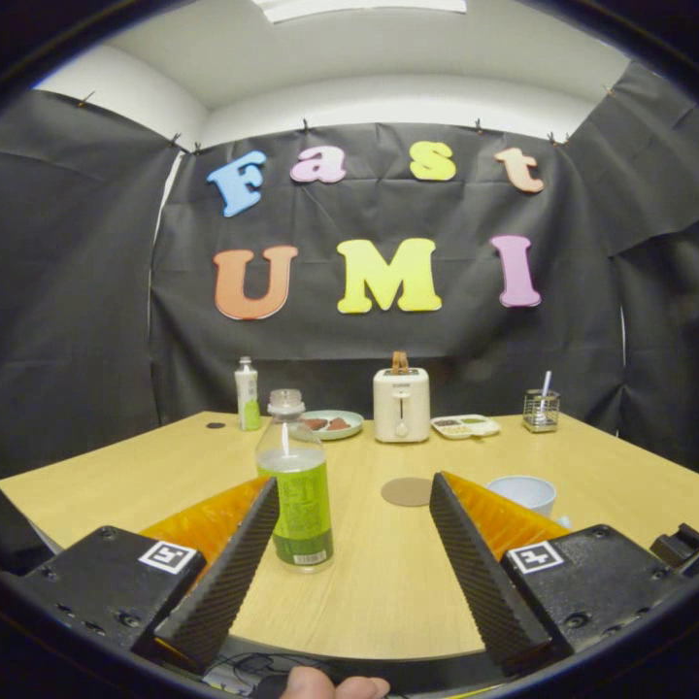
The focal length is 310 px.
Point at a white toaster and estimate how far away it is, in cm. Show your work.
Pixel: (401, 405)
Edge pixels: (374, 405), (429, 405)
Apparent span = 429 - 374 = 55 px
Physical span ≈ 11.8 cm
Distance = focal length · physical span / apparent span = 310 · 11.8 / 55 = 66.5 cm
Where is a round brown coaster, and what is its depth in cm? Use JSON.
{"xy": [407, 491], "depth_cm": 40.3}
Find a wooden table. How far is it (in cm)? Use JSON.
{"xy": [138, 476], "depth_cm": 38.6}
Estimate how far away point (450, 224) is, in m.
0.946
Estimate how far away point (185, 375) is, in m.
0.959
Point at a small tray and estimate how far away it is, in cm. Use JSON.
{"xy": [466, 426], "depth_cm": 69.3}
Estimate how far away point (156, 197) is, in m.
0.858
